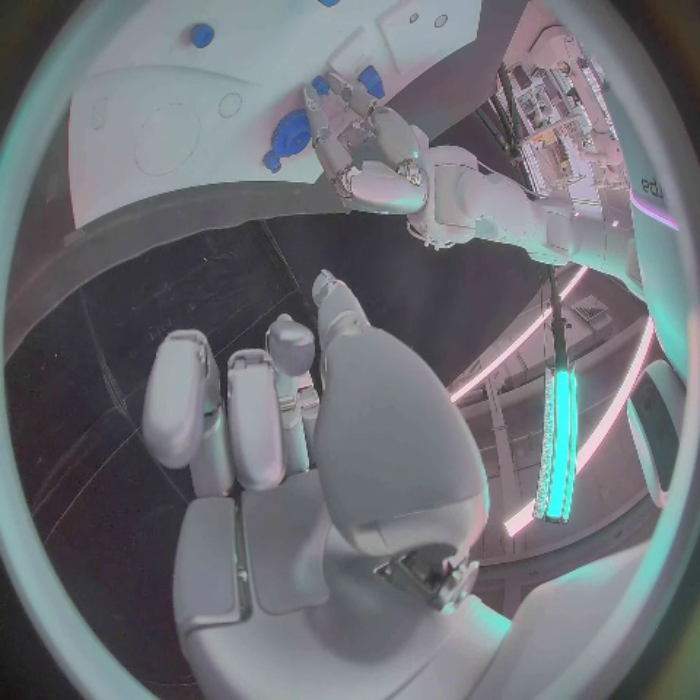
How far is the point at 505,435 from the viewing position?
1.657 m

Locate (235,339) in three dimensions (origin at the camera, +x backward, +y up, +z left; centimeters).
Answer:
(-70.7, 3.1, 42.7)

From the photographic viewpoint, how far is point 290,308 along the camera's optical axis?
89.0 cm

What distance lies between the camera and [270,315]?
0.818 m

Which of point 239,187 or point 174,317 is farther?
point 174,317

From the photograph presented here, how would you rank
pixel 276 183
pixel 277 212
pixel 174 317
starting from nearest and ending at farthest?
pixel 276 183 → pixel 277 212 → pixel 174 317

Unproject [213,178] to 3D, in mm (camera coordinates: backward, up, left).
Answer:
(-173, 166, 158)

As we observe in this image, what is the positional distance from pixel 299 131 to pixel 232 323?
652 mm

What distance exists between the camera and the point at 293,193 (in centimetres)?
34.4

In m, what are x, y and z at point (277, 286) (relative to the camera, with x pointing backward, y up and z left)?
(-0.837, 0.225, 0.296)

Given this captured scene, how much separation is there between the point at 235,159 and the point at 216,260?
1.814 feet

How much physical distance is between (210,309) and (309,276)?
43.6 cm

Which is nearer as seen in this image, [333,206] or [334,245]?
[333,206]

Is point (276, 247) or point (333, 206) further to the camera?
point (276, 247)

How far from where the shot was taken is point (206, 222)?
22.8cm

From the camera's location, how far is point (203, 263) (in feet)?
1.860

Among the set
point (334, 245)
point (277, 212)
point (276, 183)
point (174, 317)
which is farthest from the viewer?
point (334, 245)

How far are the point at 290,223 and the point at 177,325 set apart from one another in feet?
1.793

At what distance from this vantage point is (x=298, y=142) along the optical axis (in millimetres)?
196

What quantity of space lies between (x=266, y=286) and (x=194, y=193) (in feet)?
2.126

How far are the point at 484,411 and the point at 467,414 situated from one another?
31.4cm

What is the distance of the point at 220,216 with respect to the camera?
0.244 meters

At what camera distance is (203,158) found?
0.138 meters
